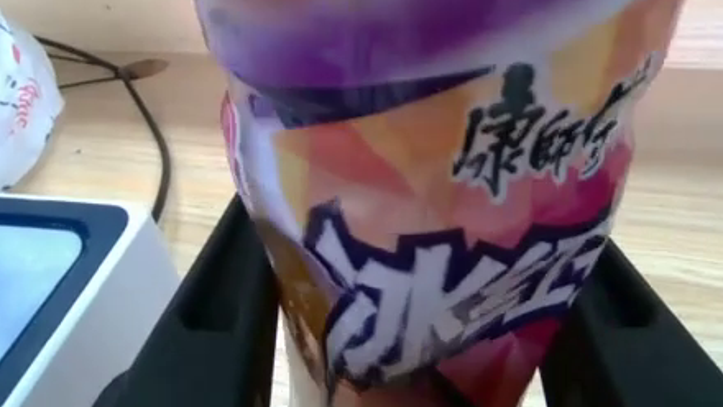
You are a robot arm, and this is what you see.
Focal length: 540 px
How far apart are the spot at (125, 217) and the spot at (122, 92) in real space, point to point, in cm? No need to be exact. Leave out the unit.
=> 30
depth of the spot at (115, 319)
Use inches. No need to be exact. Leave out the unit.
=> 7
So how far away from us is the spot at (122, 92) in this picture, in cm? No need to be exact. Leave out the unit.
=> 44
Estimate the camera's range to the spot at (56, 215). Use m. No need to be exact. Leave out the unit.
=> 0.19
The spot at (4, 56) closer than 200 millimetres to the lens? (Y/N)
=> N
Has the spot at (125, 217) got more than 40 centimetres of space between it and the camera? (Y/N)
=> N
